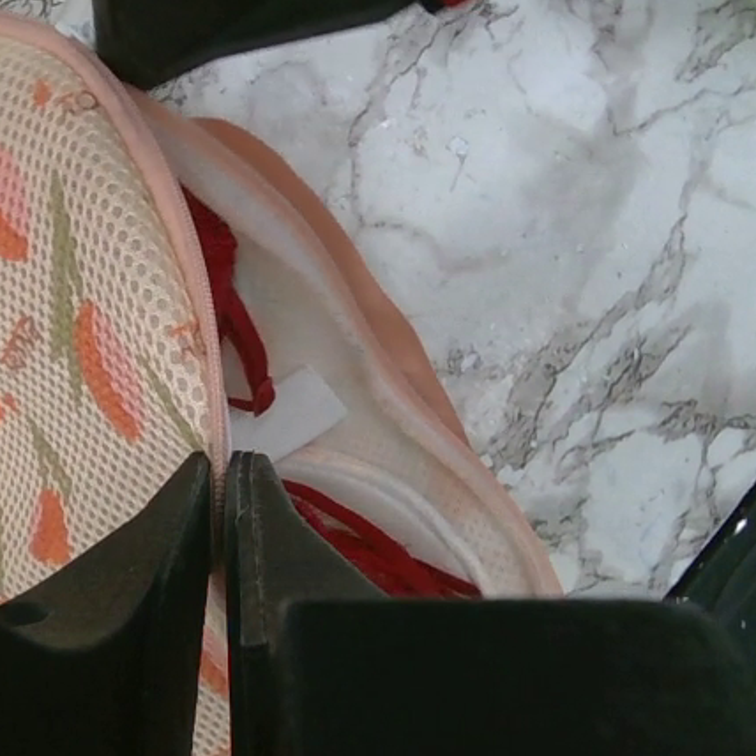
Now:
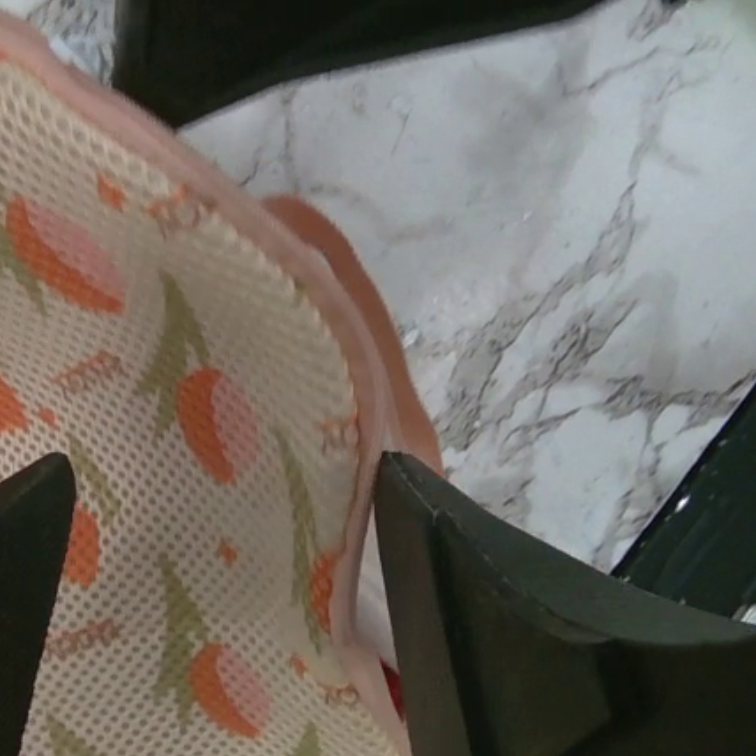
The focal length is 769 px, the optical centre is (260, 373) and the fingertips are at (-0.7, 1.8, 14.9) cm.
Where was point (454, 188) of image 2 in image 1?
[510, 222]
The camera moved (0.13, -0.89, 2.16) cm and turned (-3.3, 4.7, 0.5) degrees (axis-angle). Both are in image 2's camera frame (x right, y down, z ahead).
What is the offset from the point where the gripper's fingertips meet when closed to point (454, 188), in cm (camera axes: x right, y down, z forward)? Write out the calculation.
In image 1: (510, 222)
Lens distortion: small
With the camera's turn undone = (510, 222) rotated by (3.3, -4.7, -0.5) degrees = (443, 178)
Disparity in x = 443 − 454 = -11 px
Pixels from centre = 443 − 260 = 183 px
Depth = (focal length × move right − pixels from centre × move ahead) ÷ disparity = (769 × 0.13 − 183 × 2.16) ÷ (-11) = (99.97 − 395.28) ÷ (-11) = -295.31 ÷ (-11) = 26.8 cm
Right of the camera = (x − centre x) × depth ÷ focal length = (454 − 260) × 26.8 ÷ 769 = 6.8 cm
Down from the camera = (y − centre y) × depth ÷ focal length = (188 − 373) × 26.8 ÷ 769 = -6.4 cm
Offset = (right, down, depth) − fingertips = (6.8, -6.4, 26.8) − (-0.7, 1.8, 14.9) = (7.5, -8.2, 11.9) cm
Is that point where the fingertips would close? no
